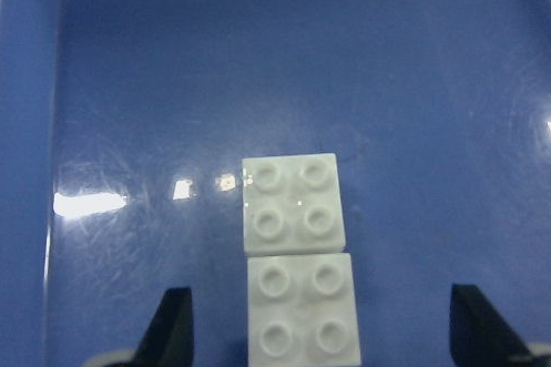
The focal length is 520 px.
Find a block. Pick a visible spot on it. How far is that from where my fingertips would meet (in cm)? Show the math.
Where the fingertips would meet: pixel (319, 306), depth ≈ 16.0 cm
Block: pixel (303, 325), depth ≈ 15.1 cm
Ahead = object depth - fingertip depth = 15.1 - 16.0 = -0.9 cm
Right of the fingertips ≈ -0.5 cm
Down from the fingertips ≈ 0.2 cm
Straight-line distance = sqrt(ahead^2 + right^2 + down^2) = sqrt((-0.9)^2 + (-0.5)^2 + 0.2^2) = 1.0 cm
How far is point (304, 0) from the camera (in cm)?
23.3
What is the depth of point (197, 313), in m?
0.170
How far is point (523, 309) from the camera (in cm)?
17.0
